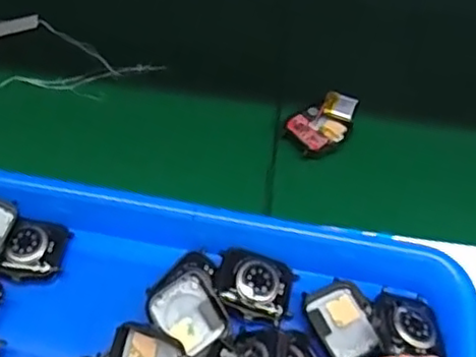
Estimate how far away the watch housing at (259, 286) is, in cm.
36.7
